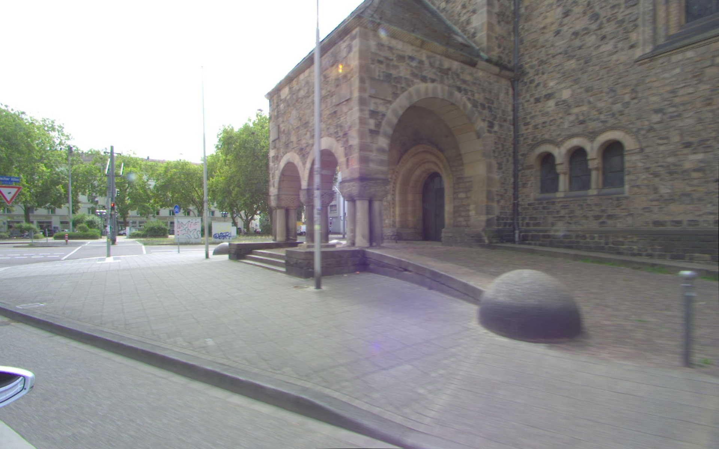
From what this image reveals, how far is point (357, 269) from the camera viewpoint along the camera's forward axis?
9858 millimetres

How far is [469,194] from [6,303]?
42.7 ft

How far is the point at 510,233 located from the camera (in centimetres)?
1356

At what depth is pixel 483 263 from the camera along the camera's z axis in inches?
375

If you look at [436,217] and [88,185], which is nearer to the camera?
[436,217]

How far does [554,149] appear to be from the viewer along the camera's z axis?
12.7 meters

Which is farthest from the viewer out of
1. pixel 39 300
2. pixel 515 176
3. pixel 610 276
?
pixel 515 176

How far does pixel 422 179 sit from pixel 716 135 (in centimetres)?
971

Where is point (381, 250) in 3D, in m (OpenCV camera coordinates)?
(0.60, 0.49, 9.99)

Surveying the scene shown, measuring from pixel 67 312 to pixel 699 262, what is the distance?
14191 mm

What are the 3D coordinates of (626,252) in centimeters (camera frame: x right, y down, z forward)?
(788, 59, 1086)

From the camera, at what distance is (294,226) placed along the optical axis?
15.5m

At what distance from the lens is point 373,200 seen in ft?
34.3

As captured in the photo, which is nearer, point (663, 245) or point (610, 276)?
point (610, 276)

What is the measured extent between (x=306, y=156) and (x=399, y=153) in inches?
210

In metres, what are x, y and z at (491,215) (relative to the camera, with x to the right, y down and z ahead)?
(4.70, -0.54, 13.13)

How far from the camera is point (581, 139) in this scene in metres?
12.0

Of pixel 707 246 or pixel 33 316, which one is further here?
pixel 707 246

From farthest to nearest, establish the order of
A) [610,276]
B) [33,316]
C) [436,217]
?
[436,217] > [610,276] > [33,316]

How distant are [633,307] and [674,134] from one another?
713 centimetres

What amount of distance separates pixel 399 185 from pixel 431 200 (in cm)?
165

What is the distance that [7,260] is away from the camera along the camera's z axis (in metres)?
18.1

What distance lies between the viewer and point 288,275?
386 inches
